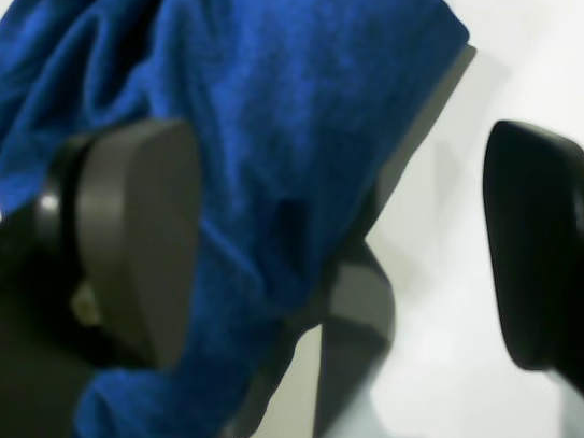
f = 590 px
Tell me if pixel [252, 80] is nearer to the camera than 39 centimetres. Yep.
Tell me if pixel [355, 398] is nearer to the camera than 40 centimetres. Yep.
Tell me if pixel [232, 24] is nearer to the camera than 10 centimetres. Nope.
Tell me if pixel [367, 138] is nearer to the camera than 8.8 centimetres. Nope.
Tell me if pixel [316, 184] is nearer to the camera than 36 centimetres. Yep.
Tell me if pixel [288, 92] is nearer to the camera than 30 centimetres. Yep.
